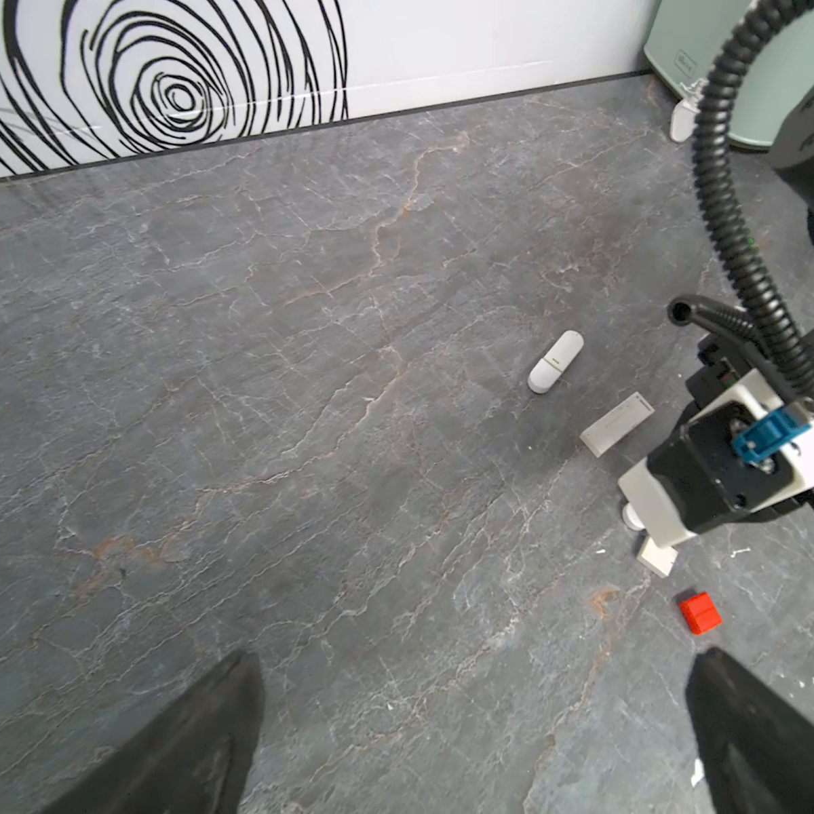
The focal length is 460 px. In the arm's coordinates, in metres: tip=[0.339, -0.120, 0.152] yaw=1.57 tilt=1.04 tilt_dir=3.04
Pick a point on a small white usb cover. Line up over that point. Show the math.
Small white usb cover: pixel (556, 360)
Where the gripper would land: (423, 696)
Gap right in the image ~ 0.082 m
Gap up in the image ~ 0.192 m
Image right, in the arm's axes = (cos(yaw), sin(yaw)) = (cos(1.57), sin(1.57)) = (0.001, 1.000)
Image up, in the arm's axes = (-sin(yaw), cos(yaw)) = (-1.000, 0.001)
Move = gap right * image right + gap up * image up = 0.082 * (0.001, 1.000) + 0.192 * (-1.000, 0.001) = (-0.192, 0.082) m
Target = tip + move = (0.339, -0.120) + (-0.192, 0.082) = (0.147, -0.038) m
Length of the move = sqrt((-0.192)**2 + 0.082**2) = 0.209 m
Lined up before moving (within 0.02 m)? 0.209 >= 0.02, so no
